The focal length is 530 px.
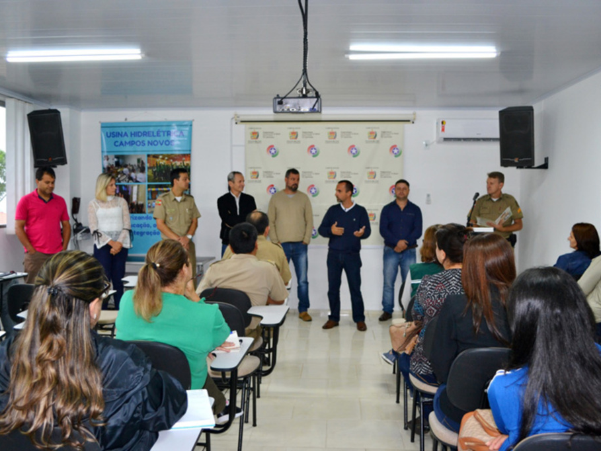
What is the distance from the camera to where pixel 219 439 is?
10.5 feet

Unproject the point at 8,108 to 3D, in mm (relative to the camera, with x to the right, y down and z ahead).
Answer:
(-3337, -1344, 6070)

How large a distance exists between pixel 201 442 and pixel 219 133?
185 inches

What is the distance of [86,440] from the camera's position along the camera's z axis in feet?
4.45

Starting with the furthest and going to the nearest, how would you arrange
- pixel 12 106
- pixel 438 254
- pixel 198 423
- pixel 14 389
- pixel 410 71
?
pixel 12 106, pixel 410 71, pixel 438 254, pixel 198 423, pixel 14 389

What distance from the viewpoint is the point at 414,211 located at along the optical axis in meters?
6.49

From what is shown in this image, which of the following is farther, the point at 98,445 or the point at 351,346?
the point at 351,346

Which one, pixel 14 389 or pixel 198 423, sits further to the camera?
pixel 198 423

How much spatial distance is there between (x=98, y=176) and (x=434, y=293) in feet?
17.0

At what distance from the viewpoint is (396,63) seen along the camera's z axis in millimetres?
4888

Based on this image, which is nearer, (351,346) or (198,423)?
(198,423)

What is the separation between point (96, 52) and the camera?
459 centimetres

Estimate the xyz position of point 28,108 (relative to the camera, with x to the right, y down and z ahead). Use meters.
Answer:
(-3.31, -1.42, 6.45)

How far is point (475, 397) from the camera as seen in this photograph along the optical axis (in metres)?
2.09

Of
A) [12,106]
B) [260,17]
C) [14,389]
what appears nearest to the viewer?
[14,389]

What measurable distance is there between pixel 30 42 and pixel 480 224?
4985 mm

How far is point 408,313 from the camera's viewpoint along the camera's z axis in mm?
3515

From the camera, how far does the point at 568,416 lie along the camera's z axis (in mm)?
1409

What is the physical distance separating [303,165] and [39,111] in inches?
127

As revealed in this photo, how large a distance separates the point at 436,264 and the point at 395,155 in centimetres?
341

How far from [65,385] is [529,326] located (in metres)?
1.26

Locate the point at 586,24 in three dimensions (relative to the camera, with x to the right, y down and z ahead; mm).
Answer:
(2034, -1430, 3738)

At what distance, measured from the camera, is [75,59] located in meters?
4.74
